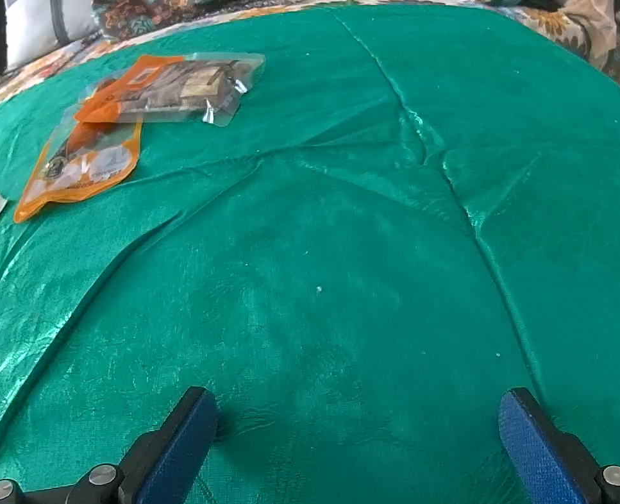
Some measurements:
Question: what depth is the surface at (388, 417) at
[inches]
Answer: 4.4 in

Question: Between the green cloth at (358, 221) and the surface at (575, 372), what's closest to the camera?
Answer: the surface at (575, 372)

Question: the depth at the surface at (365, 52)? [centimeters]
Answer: 31.5 cm

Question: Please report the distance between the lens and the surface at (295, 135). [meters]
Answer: 0.224 m

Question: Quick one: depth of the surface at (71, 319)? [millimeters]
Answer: 152 mm

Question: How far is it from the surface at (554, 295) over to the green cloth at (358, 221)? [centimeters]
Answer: 8.9 cm

